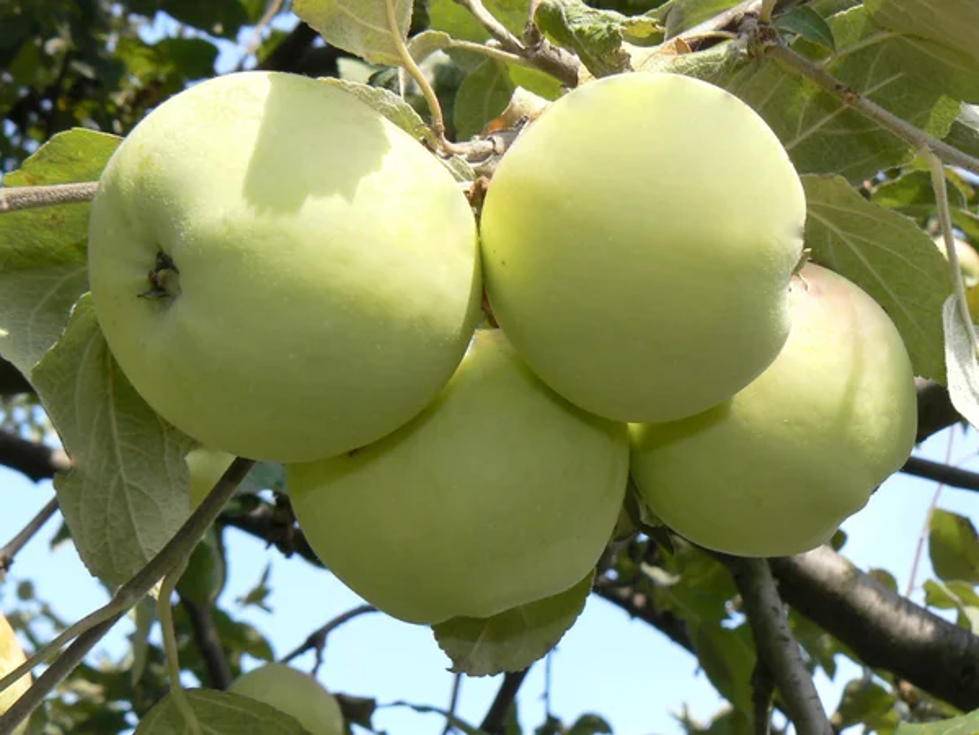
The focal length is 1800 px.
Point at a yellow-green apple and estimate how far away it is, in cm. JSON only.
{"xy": [281, 268], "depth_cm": 34.7}
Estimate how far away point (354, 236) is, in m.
0.350
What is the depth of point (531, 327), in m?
0.364
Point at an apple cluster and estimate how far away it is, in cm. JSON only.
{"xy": [521, 412], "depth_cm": 37.8}
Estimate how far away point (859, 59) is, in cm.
42.0
